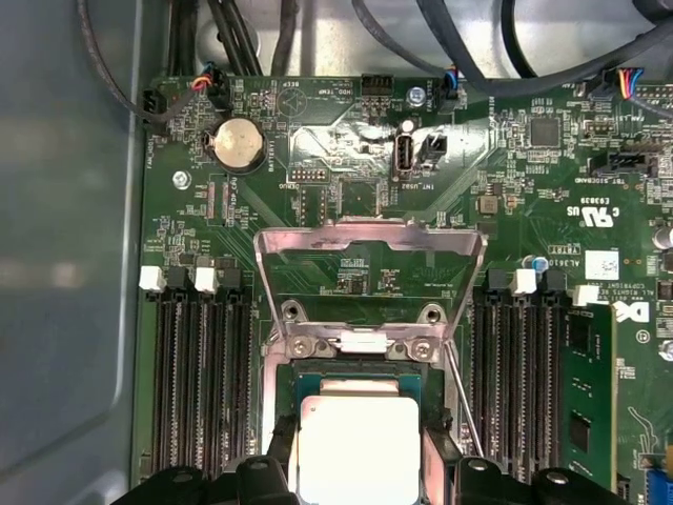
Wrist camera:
the camera and the load plate at (368, 247) more than 40 centimetres apart? True or false?
Answer:
False.
Give the depth of pixel (23, 80) relative to the camera. Write numbers in words.
Answer:
Eleven centimetres.
Need depth of pixel (182, 201) from the camera. Write numbers in words.
Answer:
Seventeen centimetres.
Give me the depth of pixel (221, 221). Write numbers in words.
Answer:
Seventeen centimetres.
Pixel (337, 76) and pixel (41, 194): which one is nearer to the camera?
Answer:
Pixel (41, 194).
For the log: distance between the load plate at (368, 247) and pixel (182, 201)? Write numbers in words.
Answer:
Eight centimetres.
